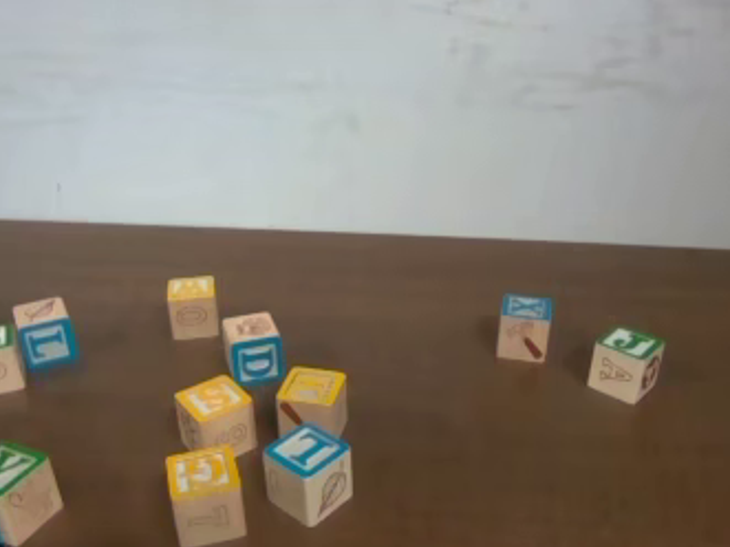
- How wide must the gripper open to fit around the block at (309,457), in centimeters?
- Approx. 4.6 cm
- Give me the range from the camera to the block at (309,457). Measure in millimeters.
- Approx. 328 mm
